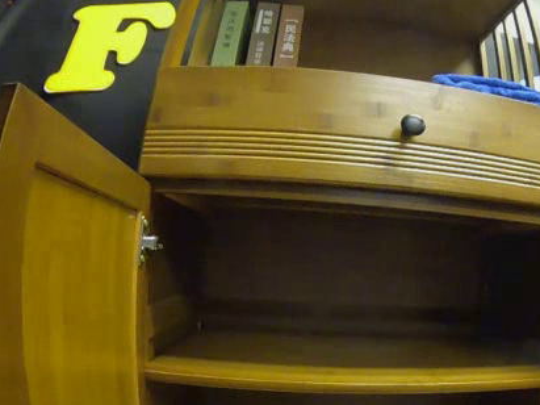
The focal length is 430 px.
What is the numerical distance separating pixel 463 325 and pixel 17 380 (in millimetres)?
812

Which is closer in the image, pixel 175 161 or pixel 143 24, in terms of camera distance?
pixel 175 161

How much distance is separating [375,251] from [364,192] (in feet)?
1.304

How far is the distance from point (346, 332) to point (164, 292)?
37.6 centimetres

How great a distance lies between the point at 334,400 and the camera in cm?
74.6

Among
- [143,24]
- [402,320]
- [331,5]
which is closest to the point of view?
[402,320]

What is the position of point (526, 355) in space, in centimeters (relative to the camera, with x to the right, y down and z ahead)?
(38.8, 25.1, 51.0)

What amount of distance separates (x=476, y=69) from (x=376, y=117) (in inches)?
24.56

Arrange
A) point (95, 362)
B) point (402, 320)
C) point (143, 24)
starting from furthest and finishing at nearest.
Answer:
1. point (143, 24)
2. point (402, 320)
3. point (95, 362)

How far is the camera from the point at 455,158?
433mm

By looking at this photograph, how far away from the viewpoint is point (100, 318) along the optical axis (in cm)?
31.0

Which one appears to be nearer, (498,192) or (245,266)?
(498,192)

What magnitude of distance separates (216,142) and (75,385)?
0.302 meters

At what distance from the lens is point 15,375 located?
0.164 meters

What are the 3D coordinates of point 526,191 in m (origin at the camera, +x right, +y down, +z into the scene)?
(0.287, -0.026, 0.416)

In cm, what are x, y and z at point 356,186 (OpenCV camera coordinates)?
(9.0, -2.1, 43.4)

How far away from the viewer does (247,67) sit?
1.553 feet

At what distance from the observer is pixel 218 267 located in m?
0.797

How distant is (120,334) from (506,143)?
47.6cm

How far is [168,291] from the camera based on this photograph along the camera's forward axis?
565mm

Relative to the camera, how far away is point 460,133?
440 millimetres

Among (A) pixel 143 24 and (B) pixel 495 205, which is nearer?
(B) pixel 495 205

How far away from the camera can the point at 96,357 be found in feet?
0.958
